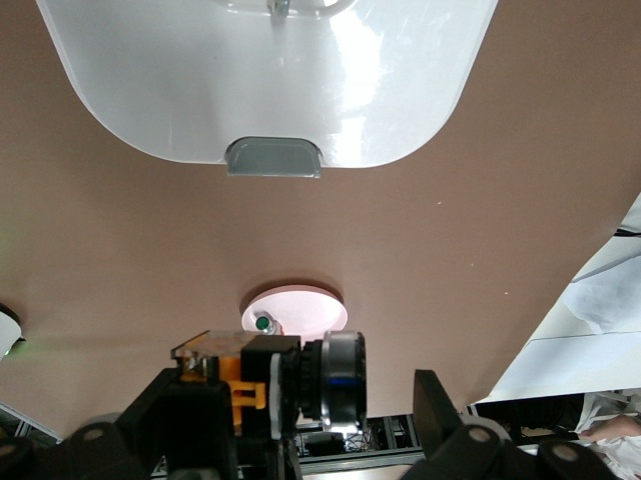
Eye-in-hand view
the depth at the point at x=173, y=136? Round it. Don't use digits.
Twenty-five centimetres

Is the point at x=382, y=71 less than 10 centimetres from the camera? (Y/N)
N

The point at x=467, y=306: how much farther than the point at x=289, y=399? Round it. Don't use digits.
Fifty-eight centimetres

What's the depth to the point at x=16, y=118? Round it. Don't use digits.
Thirty-eight centimetres

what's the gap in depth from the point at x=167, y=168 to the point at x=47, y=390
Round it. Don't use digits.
Thirty-nine centimetres

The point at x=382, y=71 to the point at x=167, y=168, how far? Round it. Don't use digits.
Thirty centimetres

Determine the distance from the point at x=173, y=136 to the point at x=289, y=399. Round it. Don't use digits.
Eighteen centimetres

